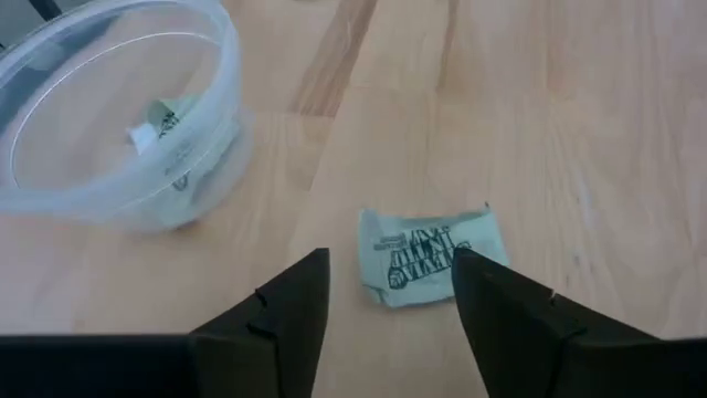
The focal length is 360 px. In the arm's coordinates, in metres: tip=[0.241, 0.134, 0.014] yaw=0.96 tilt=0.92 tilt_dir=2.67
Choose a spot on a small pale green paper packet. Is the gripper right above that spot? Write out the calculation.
Small pale green paper packet: pixel (405, 244)
Going straight down, the gripper lands at: (396, 285)
Offset right in the image ≈ 0.005 m
Offset up in the image ≈ 0.016 m
Image right, in the arm's axes = (cos(yaw), sin(yaw)) = (cos(0.96), sin(0.96)) = (0.574, 0.819)
Image up, in the arm's axes = (-sin(yaw), cos(yaw)) = (-0.819, 0.574)
Move = offset right · image right + offset up · image up = 0.005 · (0.574, 0.819) + 0.016 · (-0.819, 0.574) = (-0.010, 0.013) m
Goal = tip + move = (0.241, 0.134) + (-0.010, 0.013) = (0.231, 0.147) m
Length of the move = √((-0.010)² + 0.013²) = 0.016 m
Lined up (within 0.02 m)? 0.016 < 0.02, so yes
